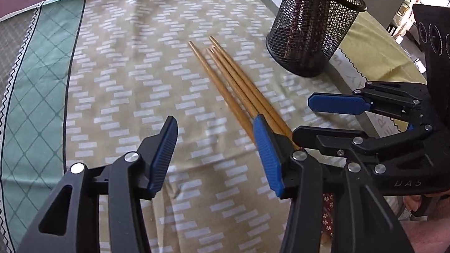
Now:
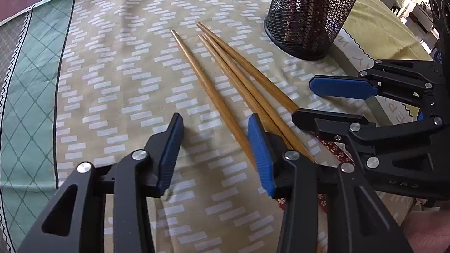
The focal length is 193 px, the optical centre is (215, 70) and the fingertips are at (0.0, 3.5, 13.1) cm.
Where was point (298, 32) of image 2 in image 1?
[297, 51]
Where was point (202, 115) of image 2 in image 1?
[208, 122]
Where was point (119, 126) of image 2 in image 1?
[130, 128]
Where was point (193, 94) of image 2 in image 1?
[201, 102]
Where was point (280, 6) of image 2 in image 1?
[282, 26]
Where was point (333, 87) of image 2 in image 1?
[329, 103]
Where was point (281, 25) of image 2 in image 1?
[282, 44]
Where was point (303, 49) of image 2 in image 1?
[300, 67]
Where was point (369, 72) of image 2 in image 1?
[362, 91]
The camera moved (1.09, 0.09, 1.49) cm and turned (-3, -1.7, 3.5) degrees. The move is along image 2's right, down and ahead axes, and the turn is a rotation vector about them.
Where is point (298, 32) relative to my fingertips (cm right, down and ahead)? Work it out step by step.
Match in image 1: (297, 51)
Lens distortion: small
Without the rotation = (297, 51) rotated by (3, 1.7, -3.5) degrees = (303, 35)
Parallax in x = 303 - 298 = 5 px, too small to triangulate
Depth by eye: about 16.2 cm
Right of the camera: about 7.6 cm
Down from the camera: about -3.5 cm
Offset = (right, down, depth) - fingertips = (7.6, -3.5, 16.2) - (0.0, 3.5, 13.1) = (7.6, -7.0, 3.1) cm
Is that point where the fingertips would close? no
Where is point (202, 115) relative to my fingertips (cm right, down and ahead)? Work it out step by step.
Match in image 1: (208, 122)
Lens distortion: small
Without the rotation = (208, 122) rotated by (3, 1.7, -3.5) degrees = (217, 111)
Parallax in x = 217 - 202 = 15 px
Pixels from centre = 217 - 215 = 2 px
Depth = (focal length * move right - pixels from centre * move ahead) / parallax = (193 * 1.09 - 2 * 1.49) / 15 = (210.37 - 2.98) / 15 = 207.39 / 15 = 13.8 cm
Right of the camera = (x - centre x) * depth / focal length = (202 - 215) * 13.8 / 193 = -0.9 cm
Down from the camera = (y - centre y) * depth / focal length = (115 - 70) * 13.8 / 193 = 3.2 cm
Offset = (right, down, depth) - fingertips = (-0.9, 3.2, 13.8) - (0.0, 3.5, 13.1) = (-0.9, -0.3, 0.7) cm
Is that point where the fingertips would close? maybe
